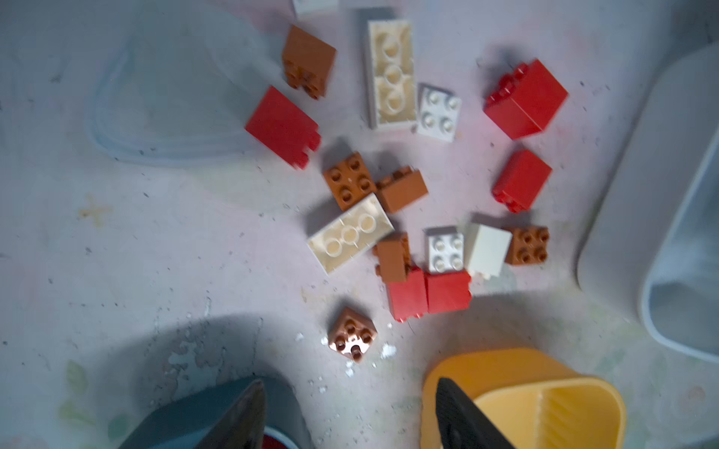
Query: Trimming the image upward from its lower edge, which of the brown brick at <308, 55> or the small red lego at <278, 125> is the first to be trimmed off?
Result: the small red lego
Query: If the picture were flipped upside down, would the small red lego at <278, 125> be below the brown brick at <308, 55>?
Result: no
